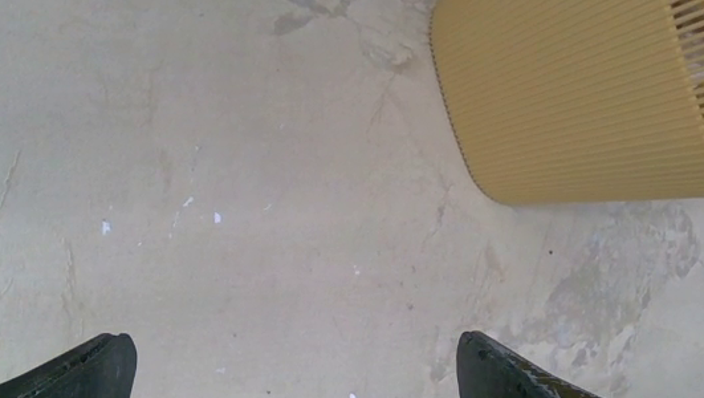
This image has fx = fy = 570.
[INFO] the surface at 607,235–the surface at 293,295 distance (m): 0.34
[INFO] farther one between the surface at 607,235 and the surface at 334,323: surface at 607,235
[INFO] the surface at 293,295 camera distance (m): 0.40
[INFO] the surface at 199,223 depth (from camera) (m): 0.37
